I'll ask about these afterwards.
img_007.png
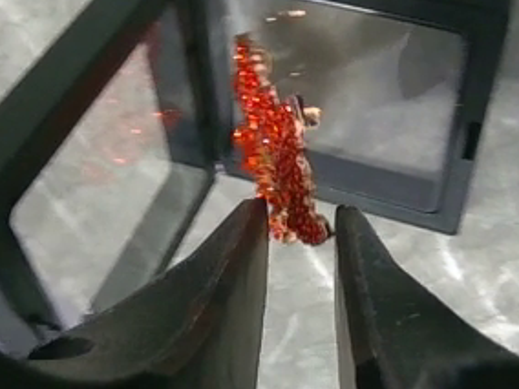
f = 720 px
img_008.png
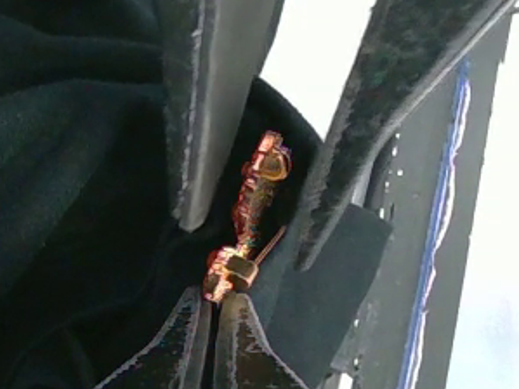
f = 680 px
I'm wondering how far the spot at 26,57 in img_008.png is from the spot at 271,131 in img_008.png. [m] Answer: 0.073 meters
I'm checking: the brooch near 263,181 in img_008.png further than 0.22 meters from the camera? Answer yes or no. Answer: No
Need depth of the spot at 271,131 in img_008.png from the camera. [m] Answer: 0.151 meters
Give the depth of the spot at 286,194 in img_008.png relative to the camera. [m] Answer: 0.143 meters
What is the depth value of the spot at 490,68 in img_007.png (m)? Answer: 0.137 meters
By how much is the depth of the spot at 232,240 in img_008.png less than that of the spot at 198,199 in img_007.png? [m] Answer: 0.044 meters
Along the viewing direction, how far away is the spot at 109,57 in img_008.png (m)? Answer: 0.181 meters
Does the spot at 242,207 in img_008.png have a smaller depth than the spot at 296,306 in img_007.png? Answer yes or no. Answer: Yes
